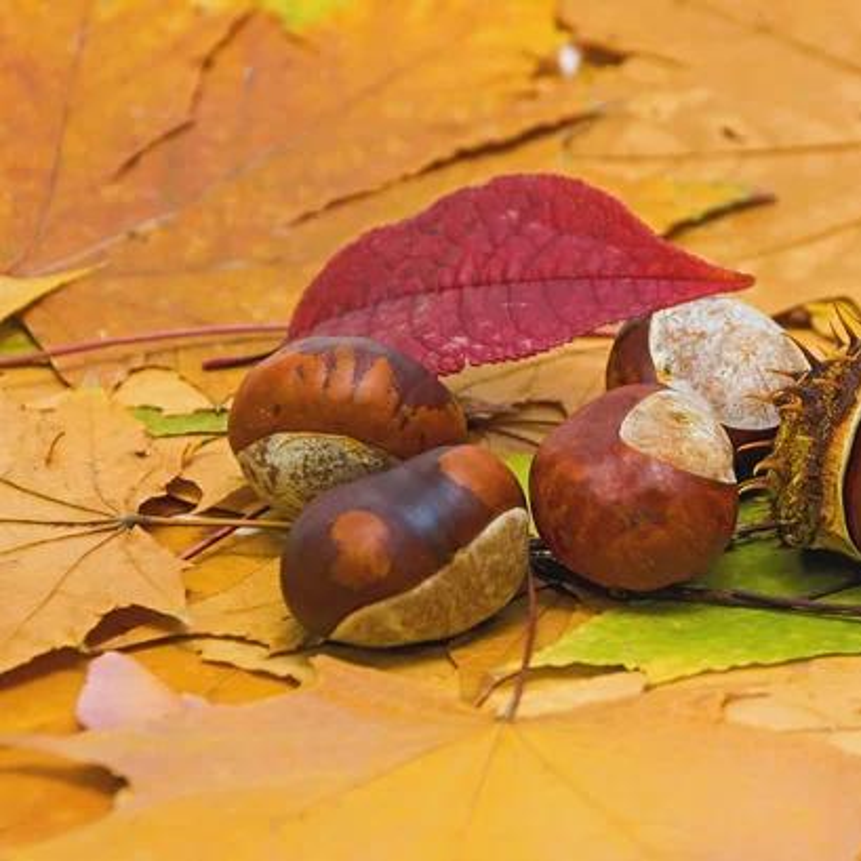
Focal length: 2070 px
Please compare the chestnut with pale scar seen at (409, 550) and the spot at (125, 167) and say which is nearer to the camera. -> the chestnut with pale scar seen at (409, 550)
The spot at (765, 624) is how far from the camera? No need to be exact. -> around 31 cm
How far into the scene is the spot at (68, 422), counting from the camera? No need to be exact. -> around 35 cm
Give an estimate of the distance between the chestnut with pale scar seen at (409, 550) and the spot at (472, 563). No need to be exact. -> around 1 cm
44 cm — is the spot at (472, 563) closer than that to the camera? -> yes
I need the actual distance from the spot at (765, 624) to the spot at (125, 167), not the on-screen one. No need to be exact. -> around 20 cm
